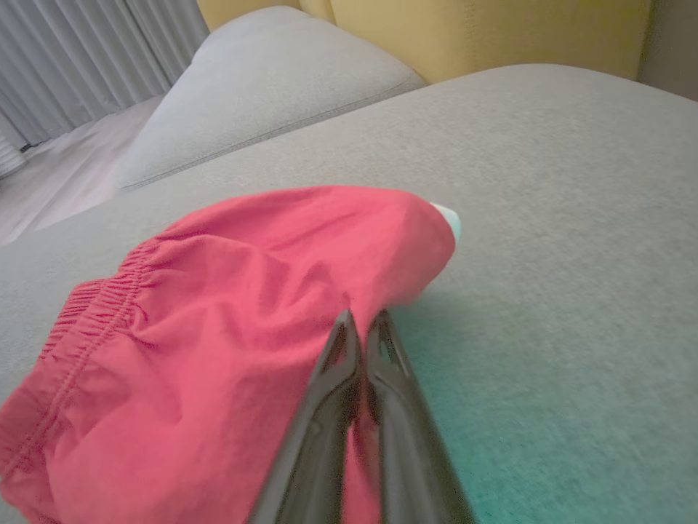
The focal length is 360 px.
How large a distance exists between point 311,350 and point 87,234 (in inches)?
12.28

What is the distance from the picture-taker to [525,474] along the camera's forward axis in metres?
0.11

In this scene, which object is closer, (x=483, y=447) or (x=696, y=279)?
(x=483, y=447)

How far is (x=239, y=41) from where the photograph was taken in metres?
1.26

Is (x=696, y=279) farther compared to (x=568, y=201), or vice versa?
(x=568, y=201)

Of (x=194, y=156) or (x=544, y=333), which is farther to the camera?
(x=194, y=156)

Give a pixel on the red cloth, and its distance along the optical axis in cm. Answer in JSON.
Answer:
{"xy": [243, 321], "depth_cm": 11.7}

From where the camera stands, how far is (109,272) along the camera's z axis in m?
0.25

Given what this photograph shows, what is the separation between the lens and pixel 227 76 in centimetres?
79.9

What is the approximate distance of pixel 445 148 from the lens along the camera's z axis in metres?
0.27

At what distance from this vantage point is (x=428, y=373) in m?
0.14

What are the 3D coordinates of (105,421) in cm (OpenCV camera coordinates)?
(-8.2, 5.3, 11.7)

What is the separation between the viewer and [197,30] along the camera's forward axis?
3.13 metres

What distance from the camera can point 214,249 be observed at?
14.5 cm

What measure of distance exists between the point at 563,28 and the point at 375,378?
24.33 inches

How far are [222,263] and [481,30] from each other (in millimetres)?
528

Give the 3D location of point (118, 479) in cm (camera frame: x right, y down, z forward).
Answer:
(-6.7, 6.3, 9.9)

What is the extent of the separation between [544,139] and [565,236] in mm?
105
